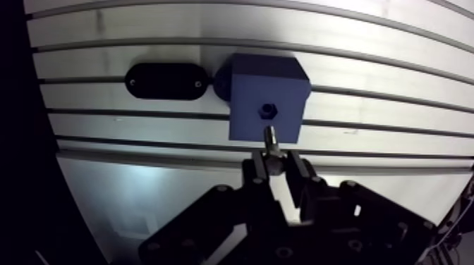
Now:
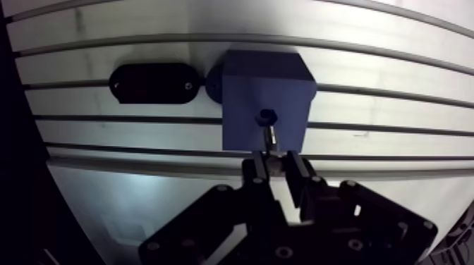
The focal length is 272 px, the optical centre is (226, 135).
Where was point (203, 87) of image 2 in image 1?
[211, 86]
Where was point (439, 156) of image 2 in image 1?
[424, 155]
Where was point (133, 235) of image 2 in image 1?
[135, 228]
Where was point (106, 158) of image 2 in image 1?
[115, 151]
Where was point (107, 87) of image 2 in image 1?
[123, 84]
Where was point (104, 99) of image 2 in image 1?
[117, 95]
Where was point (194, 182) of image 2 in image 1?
[198, 174]
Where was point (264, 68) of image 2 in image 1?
[267, 69]
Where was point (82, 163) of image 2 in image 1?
[91, 155]
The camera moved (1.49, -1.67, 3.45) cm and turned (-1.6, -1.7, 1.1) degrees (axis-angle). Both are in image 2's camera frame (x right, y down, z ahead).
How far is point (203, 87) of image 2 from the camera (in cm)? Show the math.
In image 1: (211, 86)
Lens distortion: small
Corrected for the turn = (211, 86) rotated by (1.6, 1.7, -1.1) degrees = (218, 78)
Disparity in x = 218 - 203 = 15 px
Pixels from centre = 218 - 226 = -8 px
Depth = (focal length * move right - pixels from centre * move ahead) / disparity = (272 * 1.49 - (-8) * 3.45) / 15 = (405.28 - (-27.6)) / 15 = 432.88 / 15 = 28.9 cm
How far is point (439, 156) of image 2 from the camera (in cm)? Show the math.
In image 1: (424, 155)
Lens distortion: too large to triangulate
Depth ≈ 33.2 cm
